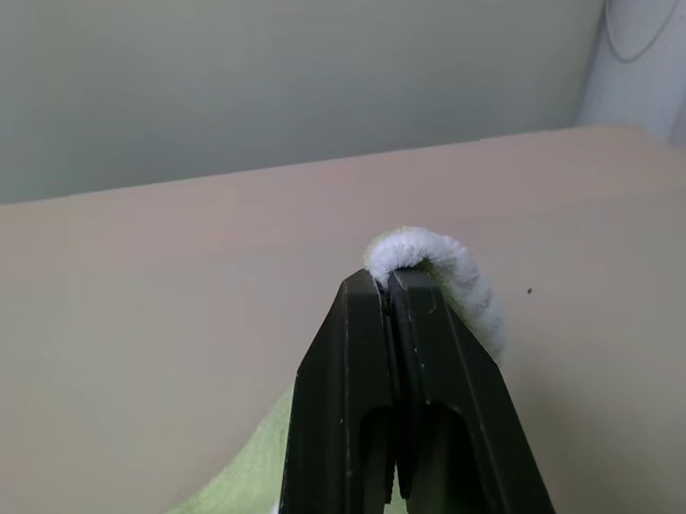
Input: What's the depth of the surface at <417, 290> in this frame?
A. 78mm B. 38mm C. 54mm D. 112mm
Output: A
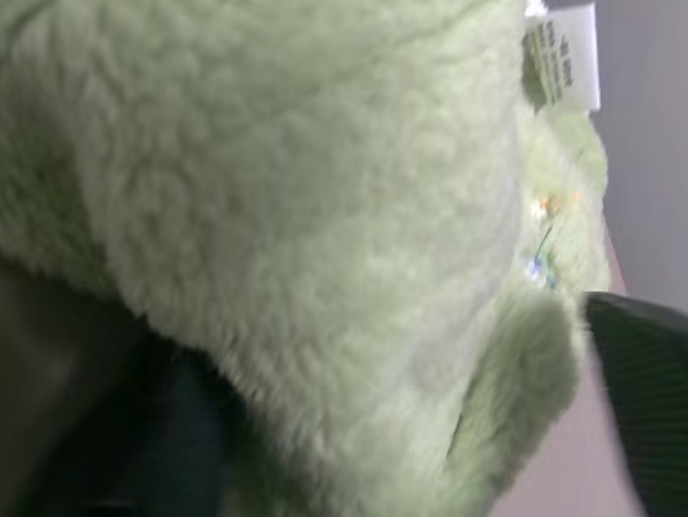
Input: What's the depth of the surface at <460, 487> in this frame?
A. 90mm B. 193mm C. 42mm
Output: A
